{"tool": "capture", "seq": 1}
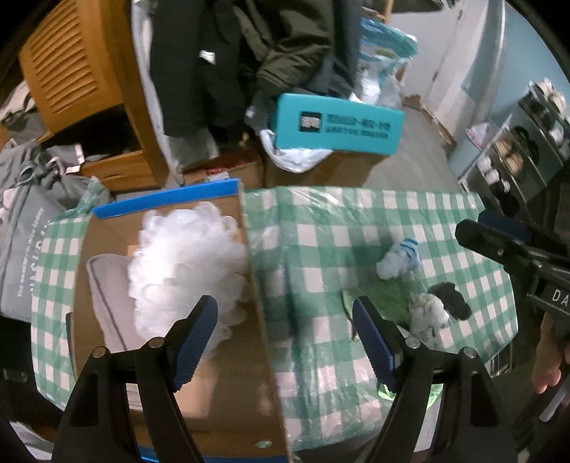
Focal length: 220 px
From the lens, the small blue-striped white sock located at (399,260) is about 297 millimetres away.
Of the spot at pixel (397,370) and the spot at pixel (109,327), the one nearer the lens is the spot at pixel (397,370).
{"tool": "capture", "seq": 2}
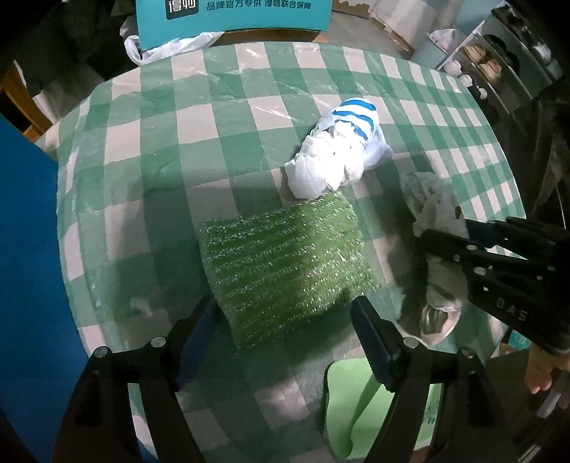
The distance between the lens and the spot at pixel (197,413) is 98 millimetres.
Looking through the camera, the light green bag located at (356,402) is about 118 millimetres away.
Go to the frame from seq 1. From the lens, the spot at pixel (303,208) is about 342 millimetres away.
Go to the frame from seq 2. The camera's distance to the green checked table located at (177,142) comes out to 129 millimetres.
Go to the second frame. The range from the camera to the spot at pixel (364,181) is 166 millimetres.
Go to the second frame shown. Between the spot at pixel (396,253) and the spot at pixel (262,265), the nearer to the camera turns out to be the spot at pixel (262,265).
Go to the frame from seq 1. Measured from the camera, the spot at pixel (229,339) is 261 millimetres away.
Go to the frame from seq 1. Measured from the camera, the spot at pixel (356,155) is 544 millimetres away.
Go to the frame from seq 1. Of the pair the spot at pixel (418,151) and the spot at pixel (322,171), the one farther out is the spot at pixel (418,151).
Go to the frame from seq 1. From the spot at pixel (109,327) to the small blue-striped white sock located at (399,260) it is 409 millimetres.
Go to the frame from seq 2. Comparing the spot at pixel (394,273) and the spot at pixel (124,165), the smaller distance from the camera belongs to the spot at pixel (124,165).
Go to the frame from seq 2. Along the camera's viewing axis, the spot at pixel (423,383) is 48 millimetres out.
